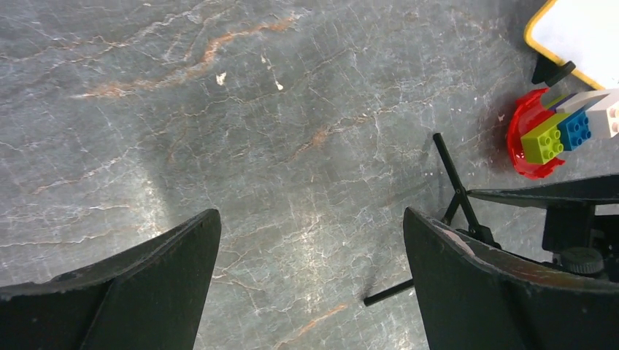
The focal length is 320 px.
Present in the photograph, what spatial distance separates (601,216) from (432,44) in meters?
0.211

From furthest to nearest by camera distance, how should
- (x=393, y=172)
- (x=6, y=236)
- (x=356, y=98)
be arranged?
(x=393, y=172), (x=356, y=98), (x=6, y=236)

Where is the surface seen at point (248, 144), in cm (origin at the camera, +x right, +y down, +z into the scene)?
(-5.5, -2.6, 26.3)

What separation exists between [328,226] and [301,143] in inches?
3.25

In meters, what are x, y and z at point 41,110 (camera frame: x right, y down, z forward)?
(-0.183, -0.044, 0.210)

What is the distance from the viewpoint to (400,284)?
13.26 inches

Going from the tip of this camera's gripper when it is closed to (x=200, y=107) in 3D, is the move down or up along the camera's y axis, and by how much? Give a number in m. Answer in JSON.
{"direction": "up", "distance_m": 0.072}

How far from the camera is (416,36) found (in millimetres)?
313

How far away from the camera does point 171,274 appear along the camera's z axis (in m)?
0.098

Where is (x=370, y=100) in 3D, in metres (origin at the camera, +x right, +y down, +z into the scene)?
(0.053, -0.072, 0.301)

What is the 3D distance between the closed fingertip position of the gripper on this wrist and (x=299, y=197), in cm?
13.5

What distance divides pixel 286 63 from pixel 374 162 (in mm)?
125

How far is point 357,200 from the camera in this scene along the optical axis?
1.005ft

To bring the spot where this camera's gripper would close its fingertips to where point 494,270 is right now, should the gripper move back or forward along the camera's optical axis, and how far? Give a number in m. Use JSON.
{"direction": "back", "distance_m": 0.073}

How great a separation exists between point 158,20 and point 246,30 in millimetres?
64

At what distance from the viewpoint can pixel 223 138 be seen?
25.5 centimetres

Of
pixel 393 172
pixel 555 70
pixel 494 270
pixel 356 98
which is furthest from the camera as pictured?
pixel 555 70

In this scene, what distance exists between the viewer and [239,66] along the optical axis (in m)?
0.253

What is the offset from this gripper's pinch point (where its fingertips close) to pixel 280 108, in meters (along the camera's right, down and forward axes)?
(-0.027, -0.077, 0.120)

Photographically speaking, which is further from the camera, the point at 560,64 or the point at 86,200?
the point at 560,64

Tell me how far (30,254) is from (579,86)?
60.9cm

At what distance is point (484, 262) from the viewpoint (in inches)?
3.27

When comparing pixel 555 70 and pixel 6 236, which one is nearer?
pixel 6 236

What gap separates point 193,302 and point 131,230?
15.4cm

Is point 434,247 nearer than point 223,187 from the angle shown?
Yes

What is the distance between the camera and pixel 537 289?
2.35 inches

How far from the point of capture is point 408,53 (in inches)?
12.25
